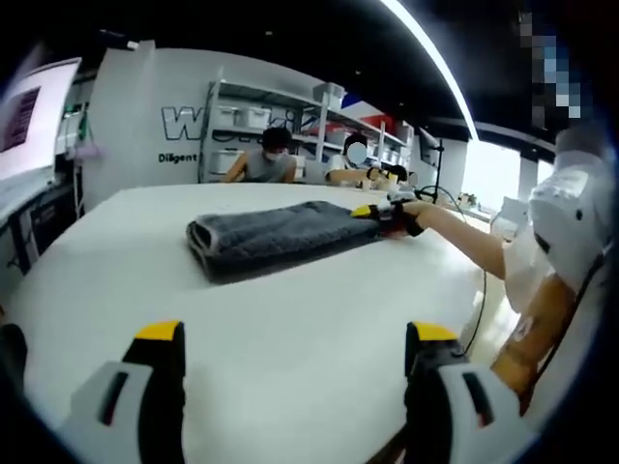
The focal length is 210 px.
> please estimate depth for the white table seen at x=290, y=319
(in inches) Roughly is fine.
7
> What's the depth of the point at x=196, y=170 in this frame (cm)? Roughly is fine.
223
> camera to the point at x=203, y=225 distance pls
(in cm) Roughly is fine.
27
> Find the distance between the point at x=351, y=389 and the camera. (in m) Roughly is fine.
0.11
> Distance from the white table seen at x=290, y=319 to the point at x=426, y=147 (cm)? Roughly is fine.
240
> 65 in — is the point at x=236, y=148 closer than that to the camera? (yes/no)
no
